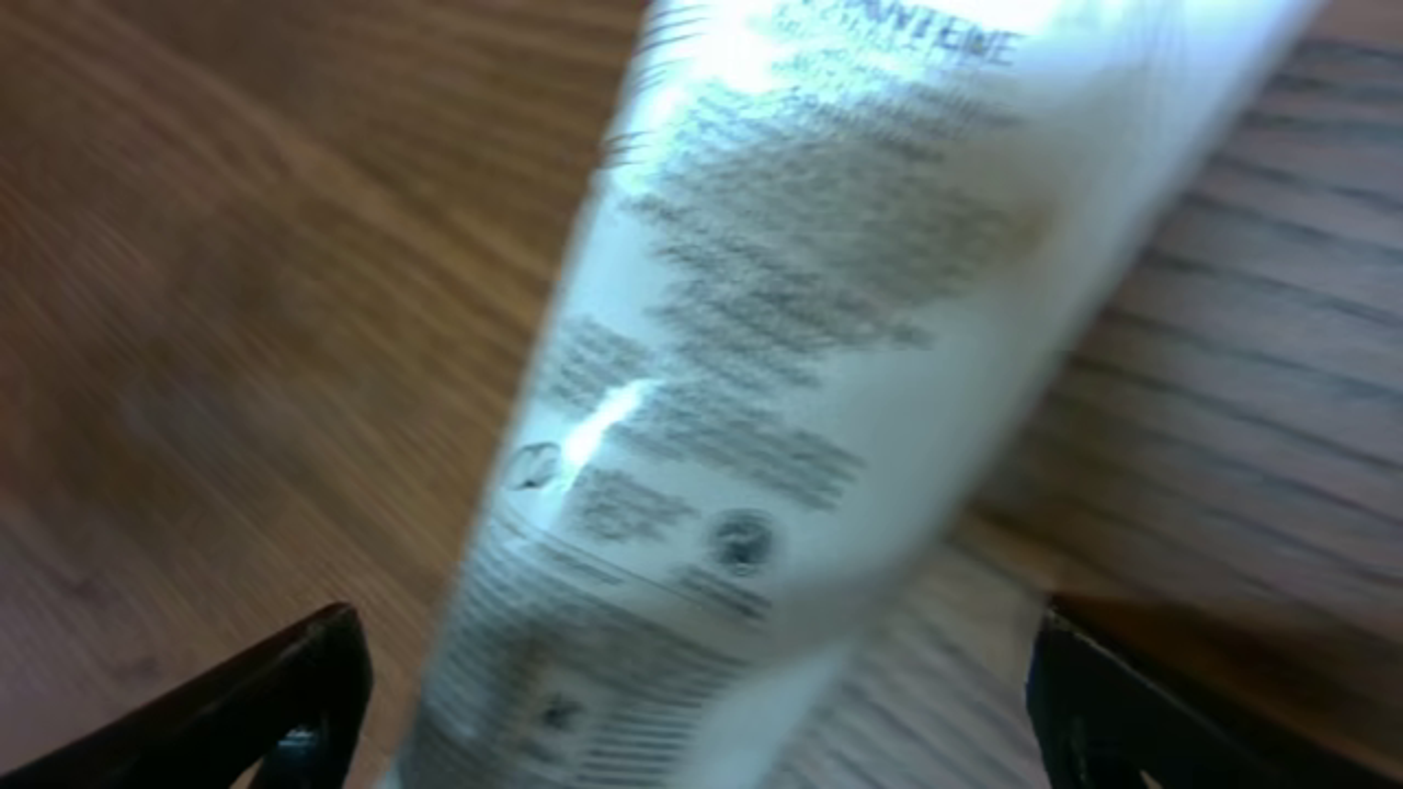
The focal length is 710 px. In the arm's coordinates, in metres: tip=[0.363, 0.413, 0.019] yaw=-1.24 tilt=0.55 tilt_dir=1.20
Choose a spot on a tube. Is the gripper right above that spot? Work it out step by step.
Tube: at (899, 165)
Going straight down, the gripper lands at: (693, 652)
Error right in the picture ≈ 0.024 m
Error up in the picture ≈ 0.061 m
Picture right, in the arm's axes = (cos(yaw), sin(yaw)) = (cos(-1.24), sin(-1.24)) = (0.325, -0.946)
Picture up, in the arm's axes = (-sin(yaw), cos(yaw)) = (0.946, 0.325)
Move = error right × picture right + error up × picture up = 0.024 × (0.325, -0.946) + 0.061 × (0.946, 0.325) = (0.066, -0.003) m
New position = tip + move = (0.363, 0.413) + (0.066, -0.003) = (0.429, 0.410) m
Length of the move = √(0.066² + (-0.003)²) = 0.066 m
Lined up (within 0.02 m)? 0.066 ≥ 0.02, so no
